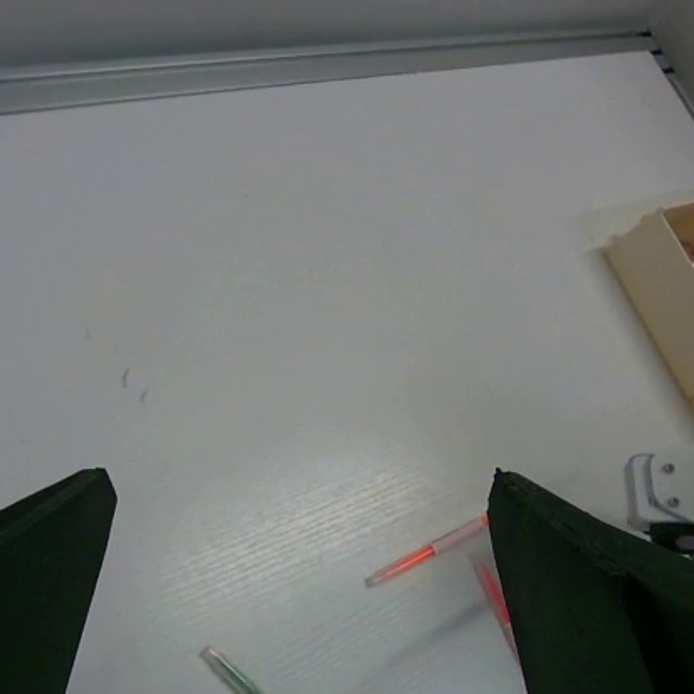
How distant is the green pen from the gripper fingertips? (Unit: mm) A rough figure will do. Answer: about 292 mm
